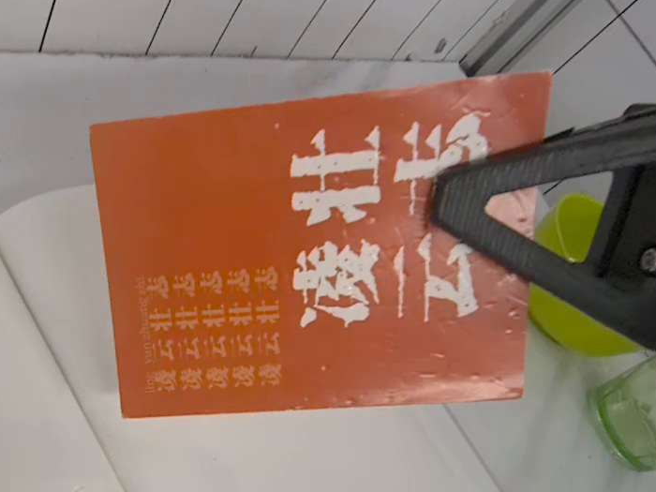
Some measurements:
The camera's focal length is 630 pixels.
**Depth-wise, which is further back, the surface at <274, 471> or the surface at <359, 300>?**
surface at <274, 471>

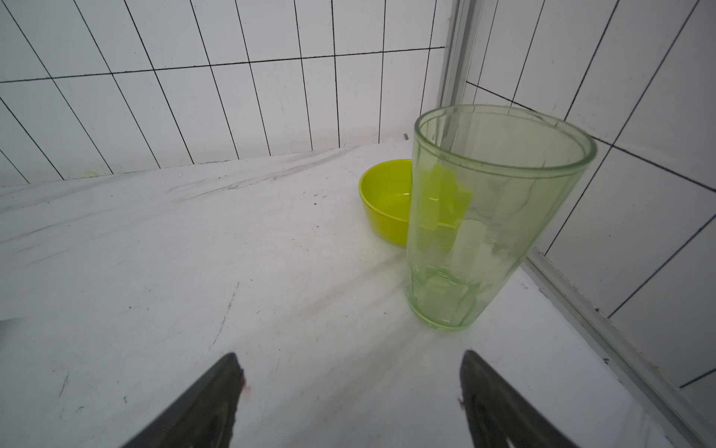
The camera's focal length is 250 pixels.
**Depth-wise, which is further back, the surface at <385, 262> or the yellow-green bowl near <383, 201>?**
yellow-green bowl near <383, 201>

